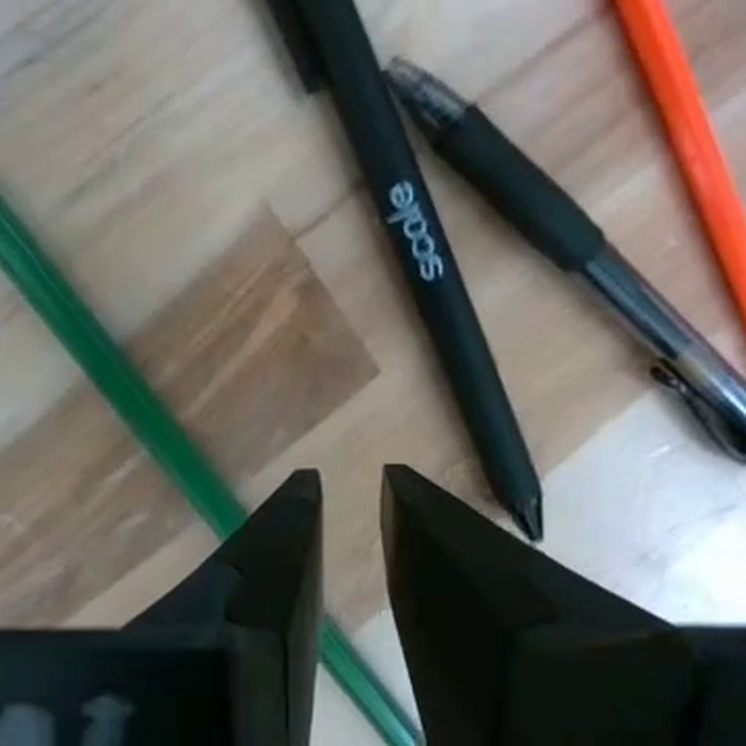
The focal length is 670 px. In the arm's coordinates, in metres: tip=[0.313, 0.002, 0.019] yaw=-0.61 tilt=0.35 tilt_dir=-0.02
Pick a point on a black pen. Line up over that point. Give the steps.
Black pen: at (531, 199)
Where the gripper would land: (298, 453)
Error right in the picture ≈ 0.043 m
Error up in the picture ≈ 0.050 m
Picture right, in the arm's axes = (cos(yaw), sin(yaw)) = (cos(-0.61), sin(-0.61)) = (0.820, -0.573)
Picture up, in the arm's axes = (-sin(yaw), cos(yaw)) = (0.573, 0.820)
Move = error right × picture right + error up × picture up = 0.043 × (0.820, -0.573) + 0.050 × (0.573, 0.820) = (0.064, 0.016) m
New position = tip + move = (0.313, 0.002) + (0.064, 0.016) = (0.377, 0.018) m
Length of the move = √(0.064² + 0.016²) = 0.066 m
Lined up to begin with (within 0.02 m)? 0.066 ≥ 0.02, so no
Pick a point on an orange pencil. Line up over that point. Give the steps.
Orange pencil: at (678, 79)
Where the gripper would land: (298, 453)
Error right in the picture ≈ 0.079 m
Error up in the picture ≈ 0.074 m
Picture right, in the arm's axes = (cos(yaw), sin(yaw)) = (cos(-0.61), sin(-0.61)) = (0.820, -0.573)
Picture up, in the arm's axes = (-sin(yaw), cos(yaw)) = (0.573, 0.820)
Move = error right × picture right + error up × picture up = 0.079 × (0.820, -0.573) + 0.074 × (0.573, 0.820) = (0.107, 0.015) m
New position = tip + move = (0.313, 0.002) + (0.107, 0.015) = (0.420, 0.017) m
Length of the move = √(0.107² + 0.015²) = 0.108 m
Lined up to begin with (within 0.02 m)? 0.108 ≥ 0.02, so no
